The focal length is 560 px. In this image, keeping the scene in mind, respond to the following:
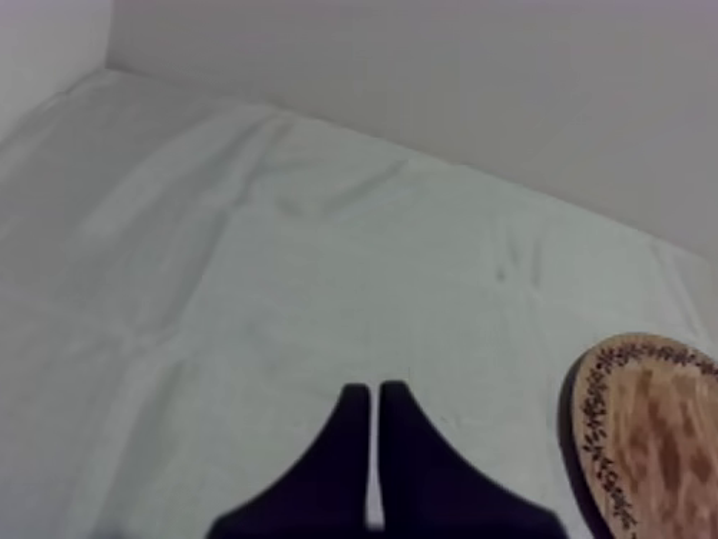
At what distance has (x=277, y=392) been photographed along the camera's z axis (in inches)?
13.20

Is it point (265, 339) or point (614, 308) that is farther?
point (614, 308)

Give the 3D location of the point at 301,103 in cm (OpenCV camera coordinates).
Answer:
(-6.9, -19.9, 64.5)

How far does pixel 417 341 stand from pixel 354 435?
0.314m

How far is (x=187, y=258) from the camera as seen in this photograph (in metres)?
0.412

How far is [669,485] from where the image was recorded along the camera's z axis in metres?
0.316

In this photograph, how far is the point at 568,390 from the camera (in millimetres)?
387

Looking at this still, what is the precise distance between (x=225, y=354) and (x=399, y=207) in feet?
0.836

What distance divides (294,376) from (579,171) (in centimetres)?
45.9

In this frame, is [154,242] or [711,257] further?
[711,257]

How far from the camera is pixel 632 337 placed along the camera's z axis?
17.50 inches

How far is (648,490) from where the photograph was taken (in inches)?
12.19

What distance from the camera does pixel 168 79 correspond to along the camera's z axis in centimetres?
64.8

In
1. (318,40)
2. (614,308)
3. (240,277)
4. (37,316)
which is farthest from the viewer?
(318,40)

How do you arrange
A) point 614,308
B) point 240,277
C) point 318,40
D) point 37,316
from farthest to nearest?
point 318,40 > point 614,308 > point 240,277 > point 37,316

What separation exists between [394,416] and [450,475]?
0.079ft

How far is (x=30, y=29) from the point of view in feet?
1.533

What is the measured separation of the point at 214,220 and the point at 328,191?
4.90 inches

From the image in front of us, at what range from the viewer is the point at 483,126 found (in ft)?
2.051

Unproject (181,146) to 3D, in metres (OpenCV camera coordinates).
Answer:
(-0.178, -0.123, 0.527)

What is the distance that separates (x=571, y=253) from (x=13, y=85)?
616mm

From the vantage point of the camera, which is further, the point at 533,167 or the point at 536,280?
the point at 533,167

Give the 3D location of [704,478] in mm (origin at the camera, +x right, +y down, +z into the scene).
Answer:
(253, 152, 327)
